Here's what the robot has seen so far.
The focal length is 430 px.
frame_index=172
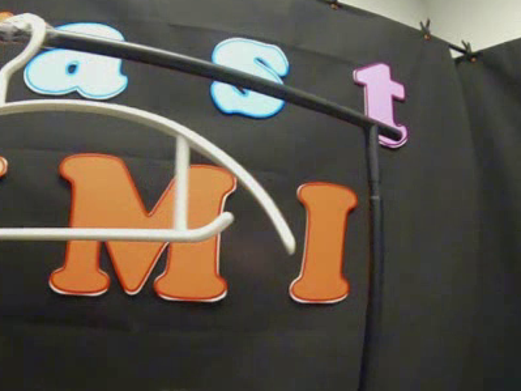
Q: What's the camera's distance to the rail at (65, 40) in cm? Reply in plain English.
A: Judging by eye, the rail at (65, 40) is 31.4 cm from the camera.
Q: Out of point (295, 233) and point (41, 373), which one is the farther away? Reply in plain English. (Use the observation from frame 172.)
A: Ranking point (295, 233) and point (41, 373) by depth, the farther comes out as point (295, 233).
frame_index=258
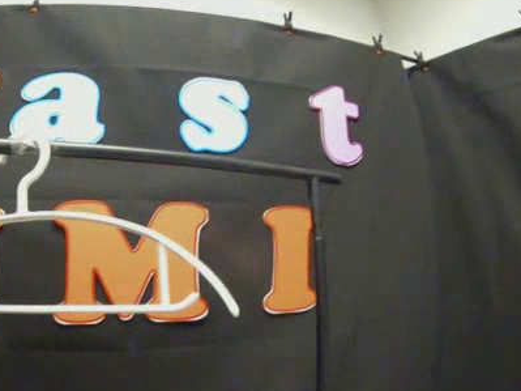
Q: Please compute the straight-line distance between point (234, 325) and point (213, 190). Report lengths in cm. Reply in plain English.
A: The real-world distance between point (234, 325) and point (213, 190) is approximately 41.9 cm.
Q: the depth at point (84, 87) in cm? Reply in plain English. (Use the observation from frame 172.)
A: The estimated depth of point (84, 87) from the camera is 89.5 cm.
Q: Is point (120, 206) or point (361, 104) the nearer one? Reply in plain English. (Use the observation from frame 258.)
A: Weighing point (120, 206) against point (361, 104) for camera distance, the nearer is point (120, 206).
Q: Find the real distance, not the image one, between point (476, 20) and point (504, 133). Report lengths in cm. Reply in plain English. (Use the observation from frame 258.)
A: The direct distance between point (476, 20) and point (504, 133) works out to 104.9 cm.
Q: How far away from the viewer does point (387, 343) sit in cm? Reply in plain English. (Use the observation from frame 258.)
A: Point (387, 343) has a depth from the camera of 126.4 cm.
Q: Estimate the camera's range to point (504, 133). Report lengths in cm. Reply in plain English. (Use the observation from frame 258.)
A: The camera is separated from point (504, 133) by 128.6 cm.
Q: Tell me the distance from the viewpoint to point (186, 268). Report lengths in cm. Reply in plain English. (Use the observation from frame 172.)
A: In camera coordinates, point (186, 268) has a depth of 91.6 cm.
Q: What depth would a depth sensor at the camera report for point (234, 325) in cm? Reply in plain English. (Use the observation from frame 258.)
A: The camera sees point (234, 325) at a depth of 106.6 cm.
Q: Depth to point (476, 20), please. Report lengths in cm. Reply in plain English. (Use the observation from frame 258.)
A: Measured from the camera, point (476, 20) is 185.4 cm away.
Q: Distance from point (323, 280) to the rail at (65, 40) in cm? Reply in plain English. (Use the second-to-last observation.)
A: The rail at (65, 40) and point (323, 280) are 89.1 cm apart.
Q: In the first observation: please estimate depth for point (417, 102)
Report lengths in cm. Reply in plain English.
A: In camera coordinates, point (417, 102) has a depth of 129.4 cm.
